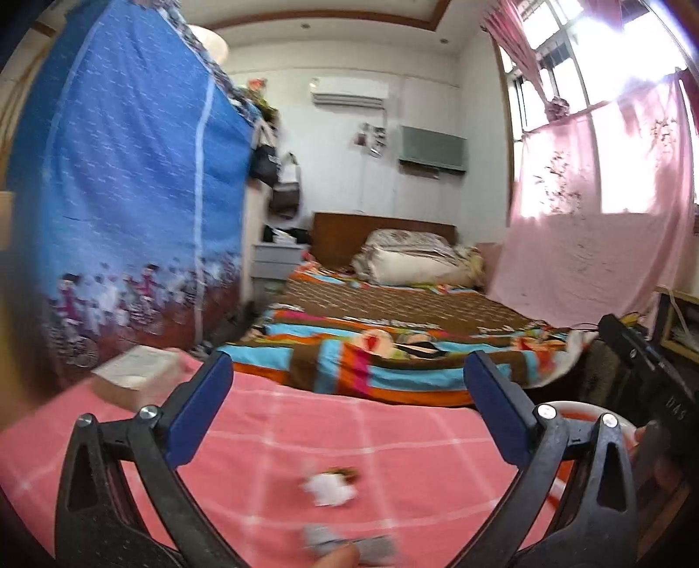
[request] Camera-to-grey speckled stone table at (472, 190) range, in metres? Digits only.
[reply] no grey speckled stone table visible
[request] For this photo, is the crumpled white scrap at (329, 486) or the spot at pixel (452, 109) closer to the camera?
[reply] crumpled white scrap at (329, 486)
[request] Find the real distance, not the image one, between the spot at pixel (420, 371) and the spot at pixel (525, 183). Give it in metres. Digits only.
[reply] 1.59
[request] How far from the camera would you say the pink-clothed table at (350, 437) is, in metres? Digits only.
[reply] 0.26
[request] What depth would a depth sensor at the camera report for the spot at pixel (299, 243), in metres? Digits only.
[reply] 2.38
